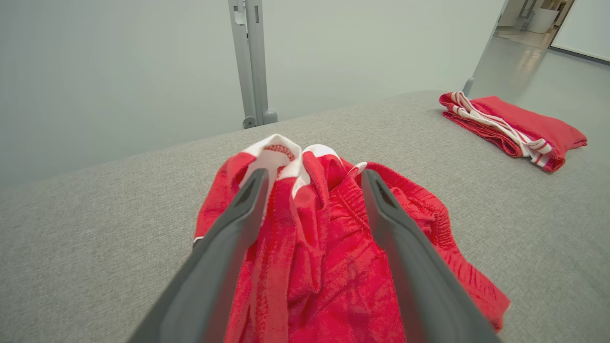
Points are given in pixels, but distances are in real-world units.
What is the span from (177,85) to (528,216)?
656 mm

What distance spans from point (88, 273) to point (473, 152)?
449 millimetres

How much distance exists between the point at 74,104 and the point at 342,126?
0.55 m

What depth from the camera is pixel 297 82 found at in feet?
2.22

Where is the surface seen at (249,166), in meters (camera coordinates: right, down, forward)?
(-0.028, 0.001, 0.114)

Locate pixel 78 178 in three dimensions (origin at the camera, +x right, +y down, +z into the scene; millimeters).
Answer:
(-273, 19, 266)

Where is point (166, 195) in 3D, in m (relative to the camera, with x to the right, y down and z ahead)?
(-0.145, 0.034, 0.239)

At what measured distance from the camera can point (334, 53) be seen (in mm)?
675

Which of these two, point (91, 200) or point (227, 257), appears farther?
point (91, 200)

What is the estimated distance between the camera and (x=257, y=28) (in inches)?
21.57

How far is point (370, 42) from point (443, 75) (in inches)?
17.43

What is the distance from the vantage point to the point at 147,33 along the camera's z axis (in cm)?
45.1

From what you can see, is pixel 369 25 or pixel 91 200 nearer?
pixel 91 200

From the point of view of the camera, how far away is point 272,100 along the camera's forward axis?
678 mm

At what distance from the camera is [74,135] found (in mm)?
485

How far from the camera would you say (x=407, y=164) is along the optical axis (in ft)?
0.96

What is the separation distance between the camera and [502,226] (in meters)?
0.23

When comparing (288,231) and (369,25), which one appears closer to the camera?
(288,231)

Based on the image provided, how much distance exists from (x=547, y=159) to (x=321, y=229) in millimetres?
368

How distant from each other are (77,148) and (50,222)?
1.339ft

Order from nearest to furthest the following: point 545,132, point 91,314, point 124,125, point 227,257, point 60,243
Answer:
point 227,257 < point 91,314 < point 60,243 < point 545,132 < point 124,125

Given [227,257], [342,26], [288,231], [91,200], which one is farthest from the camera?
[342,26]

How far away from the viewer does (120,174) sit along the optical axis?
272mm
